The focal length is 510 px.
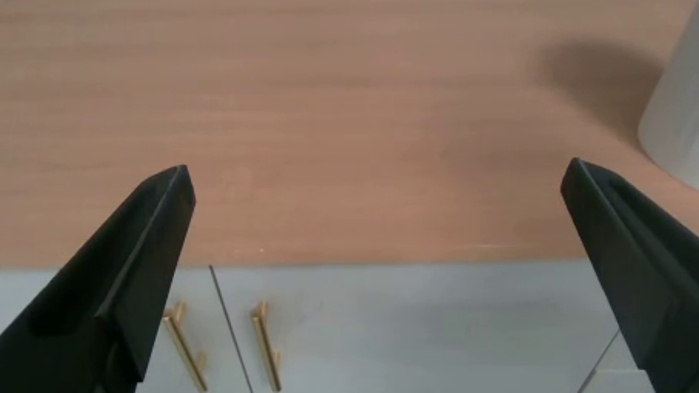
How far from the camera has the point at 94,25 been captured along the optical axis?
2.334ft

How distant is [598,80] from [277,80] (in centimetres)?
37.5

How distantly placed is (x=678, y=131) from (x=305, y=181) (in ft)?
1.091

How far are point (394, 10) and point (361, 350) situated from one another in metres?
0.485

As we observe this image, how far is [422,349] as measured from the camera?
536 mm

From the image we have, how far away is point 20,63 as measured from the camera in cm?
63.4

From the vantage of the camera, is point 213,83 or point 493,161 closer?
point 493,161

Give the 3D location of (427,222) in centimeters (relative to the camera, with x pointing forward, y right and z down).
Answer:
(41.9, 6.5, 2.2)

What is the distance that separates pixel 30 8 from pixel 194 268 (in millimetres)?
615

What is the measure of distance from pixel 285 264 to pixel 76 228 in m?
0.184

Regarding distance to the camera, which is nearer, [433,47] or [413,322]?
[413,322]

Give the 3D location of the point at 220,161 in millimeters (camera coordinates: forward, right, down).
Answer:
(482, -123, -34)

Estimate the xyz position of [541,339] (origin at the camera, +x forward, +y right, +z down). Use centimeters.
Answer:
(53.2, 20.3, 15.2)

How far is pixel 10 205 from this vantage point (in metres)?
0.443

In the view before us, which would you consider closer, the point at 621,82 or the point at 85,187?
the point at 85,187

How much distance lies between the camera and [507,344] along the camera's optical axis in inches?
21.01

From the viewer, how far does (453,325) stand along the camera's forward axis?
0.499 meters

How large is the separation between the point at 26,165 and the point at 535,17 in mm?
664

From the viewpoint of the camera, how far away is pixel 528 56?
2.072ft

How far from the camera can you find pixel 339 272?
0.418m

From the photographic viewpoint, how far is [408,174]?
1.523 ft
